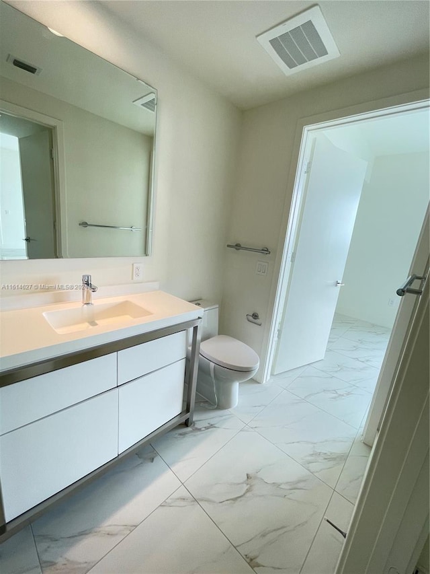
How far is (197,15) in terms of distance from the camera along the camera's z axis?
1.16 m

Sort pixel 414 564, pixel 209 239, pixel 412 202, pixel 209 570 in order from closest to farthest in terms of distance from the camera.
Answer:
pixel 414 564
pixel 209 570
pixel 209 239
pixel 412 202

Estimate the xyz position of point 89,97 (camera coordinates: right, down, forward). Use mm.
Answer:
(-674, -1015, 1292)

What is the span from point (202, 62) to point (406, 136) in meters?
2.63

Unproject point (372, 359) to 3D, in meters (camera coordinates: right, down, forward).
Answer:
(1.84, 0.85, 2.81)

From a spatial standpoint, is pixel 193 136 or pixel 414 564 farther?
pixel 193 136

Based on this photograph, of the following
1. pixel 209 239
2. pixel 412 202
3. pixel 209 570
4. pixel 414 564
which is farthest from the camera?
pixel 412 202

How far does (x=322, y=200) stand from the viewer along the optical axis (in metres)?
2.03

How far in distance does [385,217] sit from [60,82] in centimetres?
424

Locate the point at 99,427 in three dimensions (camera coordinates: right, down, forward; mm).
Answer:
(-528, 639, 1094)

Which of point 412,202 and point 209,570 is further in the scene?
point 412,202

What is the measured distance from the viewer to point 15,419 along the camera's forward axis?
2.77ft

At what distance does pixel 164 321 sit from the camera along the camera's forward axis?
1.24 m

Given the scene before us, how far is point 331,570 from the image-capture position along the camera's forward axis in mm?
1003

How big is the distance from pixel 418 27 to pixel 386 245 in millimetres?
3229

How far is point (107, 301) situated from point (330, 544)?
163 cm

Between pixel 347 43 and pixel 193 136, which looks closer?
pixel 347 43

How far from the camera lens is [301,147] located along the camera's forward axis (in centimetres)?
173

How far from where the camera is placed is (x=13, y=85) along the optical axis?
3.50 ft

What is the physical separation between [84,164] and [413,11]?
5.49 feet

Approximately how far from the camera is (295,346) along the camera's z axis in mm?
2340

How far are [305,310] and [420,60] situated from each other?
1753 mm

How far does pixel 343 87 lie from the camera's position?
1521 mm
